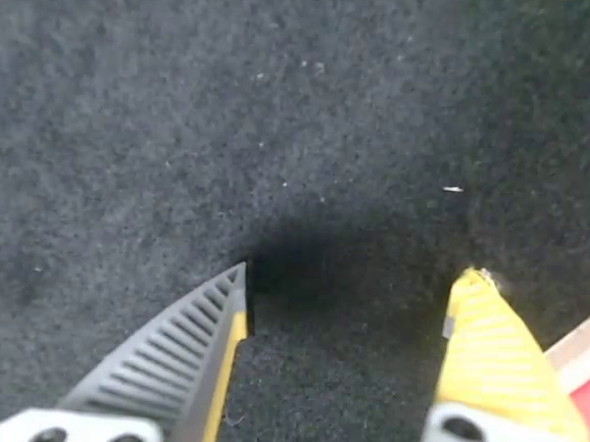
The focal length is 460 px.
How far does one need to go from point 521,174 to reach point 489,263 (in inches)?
0.99

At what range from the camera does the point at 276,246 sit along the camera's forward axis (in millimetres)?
119

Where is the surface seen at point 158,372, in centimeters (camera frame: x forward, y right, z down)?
(8.7, -2.5, 2.8)

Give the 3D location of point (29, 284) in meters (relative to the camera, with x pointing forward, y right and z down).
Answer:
(0.120, -0.070, 0.017)

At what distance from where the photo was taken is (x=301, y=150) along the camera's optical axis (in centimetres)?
10.8

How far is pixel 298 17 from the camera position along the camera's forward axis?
0.315 feet

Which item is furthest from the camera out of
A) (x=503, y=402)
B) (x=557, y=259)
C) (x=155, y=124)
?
(x=557, y=259)

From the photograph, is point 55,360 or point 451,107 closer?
point 451,107

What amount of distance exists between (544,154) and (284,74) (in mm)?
64

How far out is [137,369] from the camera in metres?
0.087

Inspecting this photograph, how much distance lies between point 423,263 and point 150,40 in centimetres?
8.5

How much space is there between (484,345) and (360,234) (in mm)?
38

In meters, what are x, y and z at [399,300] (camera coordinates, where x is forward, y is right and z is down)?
(0.128, 0.028, 0.022)

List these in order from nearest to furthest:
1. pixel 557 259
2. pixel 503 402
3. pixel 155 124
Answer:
pixel 503 402, pixel 155 124, pixel 557 259

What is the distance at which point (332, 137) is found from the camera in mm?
107

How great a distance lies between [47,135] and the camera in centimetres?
10.3

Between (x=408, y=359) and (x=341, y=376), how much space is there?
0.066 ft

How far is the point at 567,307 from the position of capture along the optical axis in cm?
13.2

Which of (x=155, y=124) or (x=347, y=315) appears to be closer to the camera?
(x=155, y=124)

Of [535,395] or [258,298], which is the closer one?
[535,395]

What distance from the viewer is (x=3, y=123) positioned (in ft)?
0.334

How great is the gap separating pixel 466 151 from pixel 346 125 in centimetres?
2.9

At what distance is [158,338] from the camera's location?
3.71 inches
